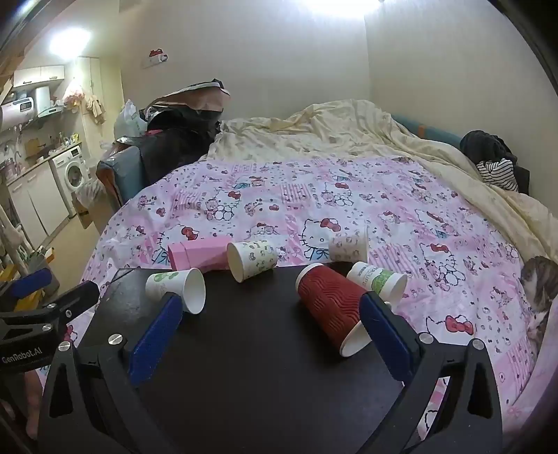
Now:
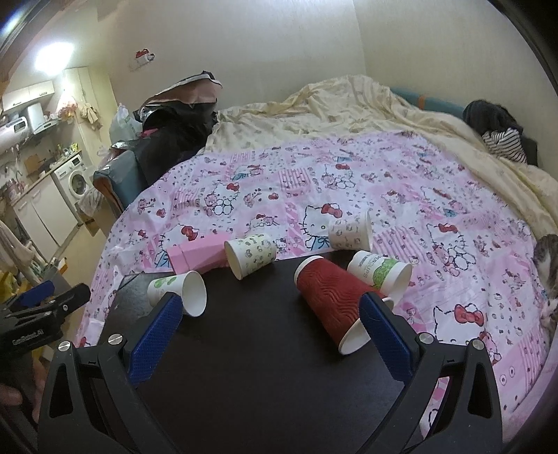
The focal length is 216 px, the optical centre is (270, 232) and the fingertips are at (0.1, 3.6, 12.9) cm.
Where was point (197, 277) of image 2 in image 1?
[199, 275]
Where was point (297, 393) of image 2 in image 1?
[295, 394]
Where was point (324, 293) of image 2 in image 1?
[327, 296]
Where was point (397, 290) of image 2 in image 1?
[393, 299]
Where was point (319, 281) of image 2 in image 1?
[322, 285]
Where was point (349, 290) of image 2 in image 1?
[351, 294]
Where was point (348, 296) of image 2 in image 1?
[350, 299]
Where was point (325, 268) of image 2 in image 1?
[328, 274]
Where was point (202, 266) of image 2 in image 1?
[202, 266]
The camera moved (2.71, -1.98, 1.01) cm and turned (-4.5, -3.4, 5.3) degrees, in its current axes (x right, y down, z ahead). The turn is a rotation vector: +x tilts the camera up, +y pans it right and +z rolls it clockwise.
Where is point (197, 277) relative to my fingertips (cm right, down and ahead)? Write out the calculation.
Same point in image 1: (199, 275)
Lens distortion: small
Corrected for the turn = (199, 275) rotated by (4.5, 3.4, -5.3) degrees = (217, 263)
Shift in x = 217 − 197 = 20 px
Pixels from centre = 217 − 270 = -53 px
Depth = (focal length × move right − pixels from centre × move ahead) / shift = (216 × 2.71 − (-53) × 1.01) / 20 = (585.36 − (-53.53)) / 20 = 638.89 / 20 = 31.9 cm
Right of the camera ≈ -11.3 cm
Down from the camera ≈ 7.1 cm
From the fingertips = (right, down, depth) − fingertips = (-11.3, 7.1, 31.9) − (0.1, 3.6, 12.9) = (-11.4, 3.5, 19.0) cm
Between the fingers? no
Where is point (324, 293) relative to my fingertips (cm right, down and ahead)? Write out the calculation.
Same point in image 1: (327, 296)
Lens distortion: small
Corrected for the turn = (327, 296) rotated by (4.5, 3.4, -5.3) degrees = (345, 273)
Shift in x = 345 − 324 = 21 px
Pixels from centre = 345 − 270 = 75 px
Depth = (focal length × move right − pixels from centre × move ahead) / shift = (216 × 2.71 − 75 × 1.01) / 21 = (585.36 − 75.75) / 21 = 509.61 / 21 = 24.3 cm
Right of the camera ≈ 6.4 cm
Down from the camera ≈ 7.2 cm
From the fingertips = (right, down, depth) − fingertips = (6.4, 7.2, 24.3) − (0.1, 3.6, 12.9) = (6.3, 3.6, 11.4) cm
Between the fingers? no
